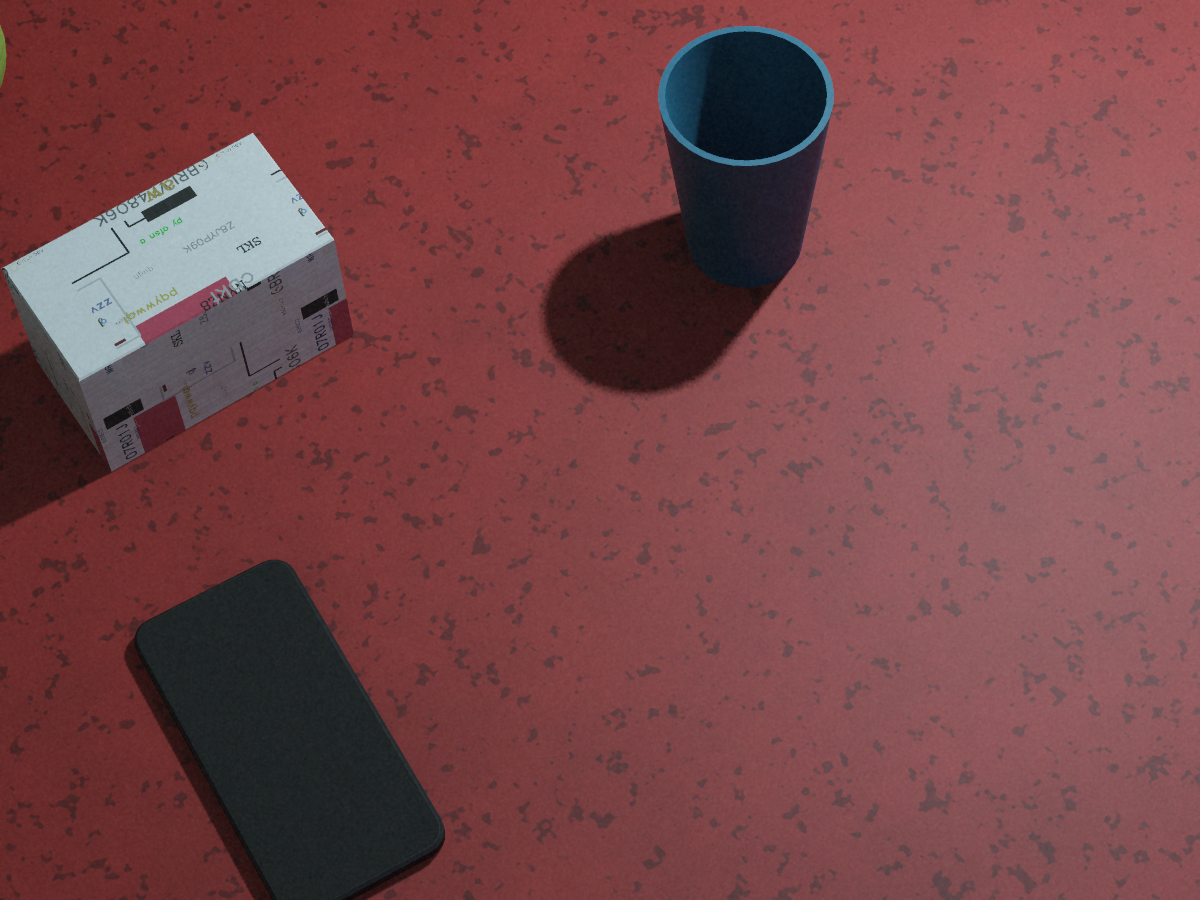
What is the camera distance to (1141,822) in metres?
1.199

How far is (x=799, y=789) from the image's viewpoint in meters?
1.212

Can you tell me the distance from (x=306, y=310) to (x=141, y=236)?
8.0 cm

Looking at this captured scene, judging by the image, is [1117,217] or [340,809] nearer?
[340,809]

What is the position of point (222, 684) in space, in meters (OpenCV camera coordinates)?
(-0.161, 0.100, 1.238)

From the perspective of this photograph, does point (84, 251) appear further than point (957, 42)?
No

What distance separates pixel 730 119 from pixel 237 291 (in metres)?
0.240

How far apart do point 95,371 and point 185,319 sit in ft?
0.146

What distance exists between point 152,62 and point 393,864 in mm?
447

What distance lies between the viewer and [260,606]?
1257 millimetres

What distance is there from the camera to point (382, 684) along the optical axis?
1.245m

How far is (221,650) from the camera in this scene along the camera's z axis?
1.247 m

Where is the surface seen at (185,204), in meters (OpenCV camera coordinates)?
(-0.183, -0.108, 1.282)

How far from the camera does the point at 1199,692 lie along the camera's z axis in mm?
1228

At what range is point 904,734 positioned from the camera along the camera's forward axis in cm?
122.3

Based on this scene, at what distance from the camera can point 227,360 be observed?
1.291m
